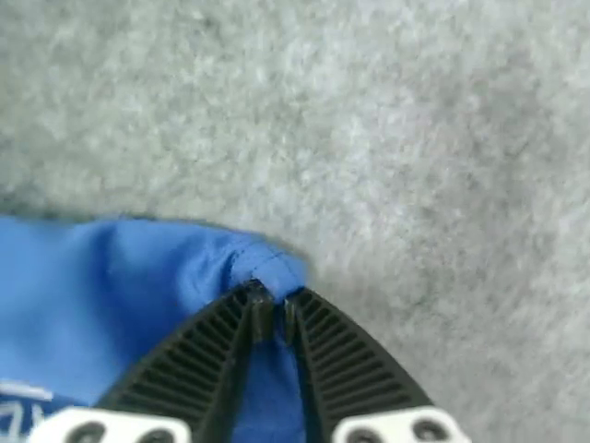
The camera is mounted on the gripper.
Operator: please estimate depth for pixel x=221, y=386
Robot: 0.087 meters.
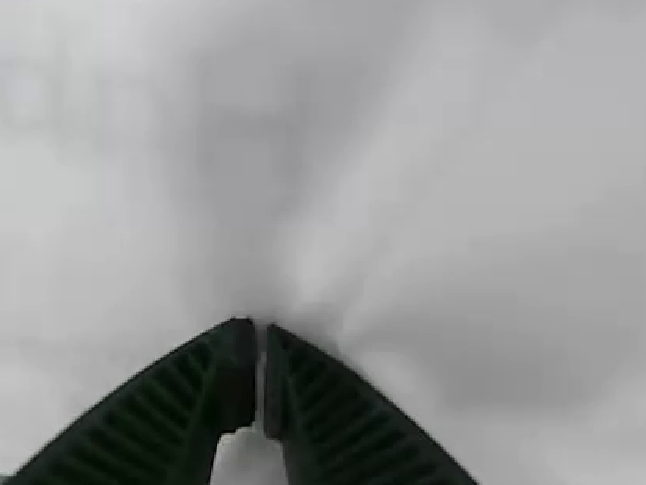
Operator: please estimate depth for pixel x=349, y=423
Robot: 0.104 meters.
